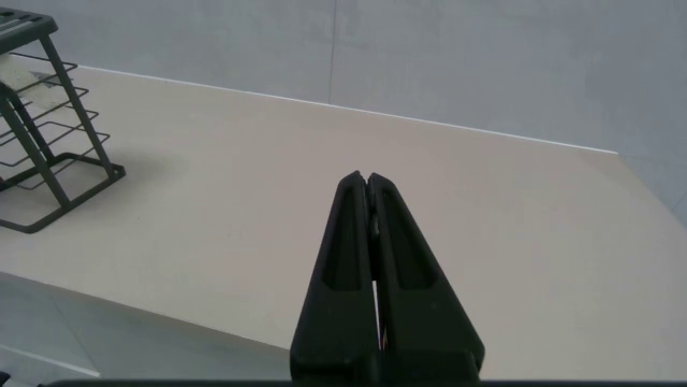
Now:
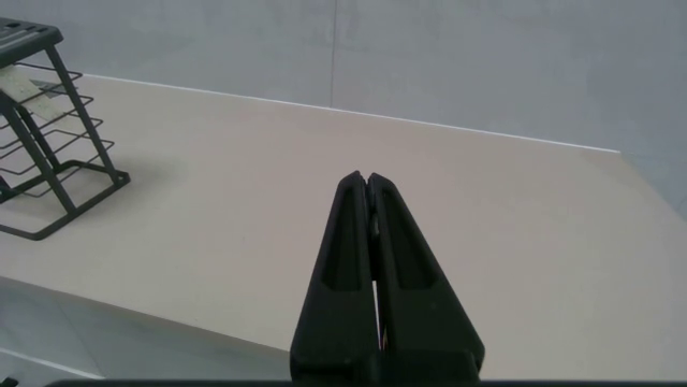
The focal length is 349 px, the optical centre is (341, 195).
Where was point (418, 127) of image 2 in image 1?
[416, 125]
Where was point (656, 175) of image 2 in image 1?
[651, 178]
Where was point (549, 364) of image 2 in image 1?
[543, 364]
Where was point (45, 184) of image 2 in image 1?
[39, 176]
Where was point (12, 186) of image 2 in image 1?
[5, 178]
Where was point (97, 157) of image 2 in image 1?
[92, 150]
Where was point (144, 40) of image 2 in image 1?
[141, 32]
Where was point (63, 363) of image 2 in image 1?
[56, 358]
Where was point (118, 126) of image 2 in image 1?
[114, 120]
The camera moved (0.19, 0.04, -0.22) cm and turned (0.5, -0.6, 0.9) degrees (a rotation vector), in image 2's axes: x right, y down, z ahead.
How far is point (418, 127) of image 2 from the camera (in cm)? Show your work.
Match in image 1: (416, 125)
Lens distortion: small
Corrected for the turn = (416, 125) rotated by (-0.5, 0.6, -0.9) degrees = (419, 127)
Shift in x = 419 − 418 = 1 px, too small to triangulate
Estimated depth ≈ 66.5 cm
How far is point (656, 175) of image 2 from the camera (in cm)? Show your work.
Match in image 1: (651, 178)
Lens distortion: small
Corrected for the turn = (651, 178) rotated by (-0.5, 0.6, -0.9) degrees = (657, 176)
Shift in x = 657 − 656 = 1 px, too small to triangulate
Estimated depth ≈ 67.5 cm
